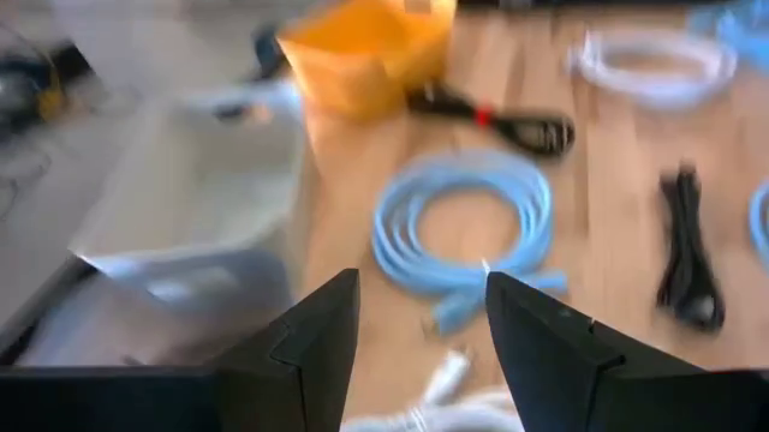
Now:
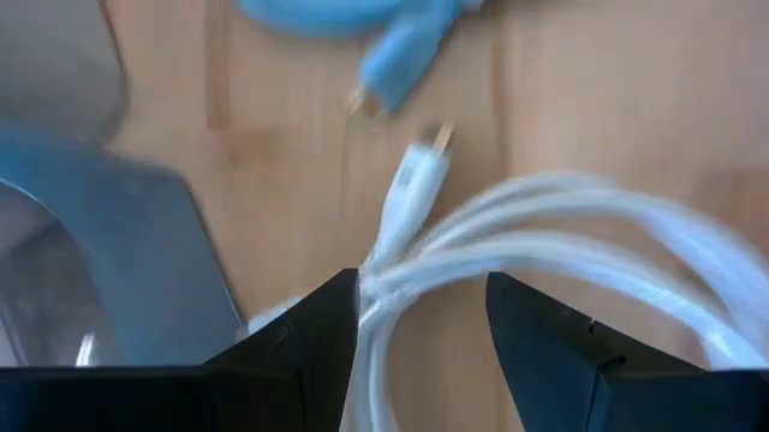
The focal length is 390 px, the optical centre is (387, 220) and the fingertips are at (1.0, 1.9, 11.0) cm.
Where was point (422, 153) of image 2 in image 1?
[457, 355]
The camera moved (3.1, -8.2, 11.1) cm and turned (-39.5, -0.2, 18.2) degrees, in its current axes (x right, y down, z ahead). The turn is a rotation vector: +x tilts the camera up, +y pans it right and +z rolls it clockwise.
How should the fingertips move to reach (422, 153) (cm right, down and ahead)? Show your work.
Same point in image 1: (457, 355)
Lens distortion: small
With the camera's turn undone = (457, 355) rotated by (39.5, 0.2, -18.2) degrees = (455, 49)
Disparity in y = 49 − 153 = -104 px
Pixels from centre = 49 − 220 = -171 px
Depth = (focal length × move down − pixels from centre × move ahead) / disparity = (390 × (-8.2) − (-171) × 11.1) / (-104) = (-3198 − (-1898.1)) / (-104) = -1299.9 / (-104) = 12.5 cm
Right of the camera = (x − centre x) × depth / focal length = (422 − 387) × 12.5 / 390 = 1.1 cm
Down from the camera = (y − centre y) × depth / focal length = (153 − 220) × 12.5 / 390 = -2.1 cm
Offset = (right, down, depth) − fingertips = (1.1, -2.1, 12.5) − (1.0, 1.9, 11.0) = (0.1, -4.0, 1.5) cm
Is that point where the fingertips would close? no
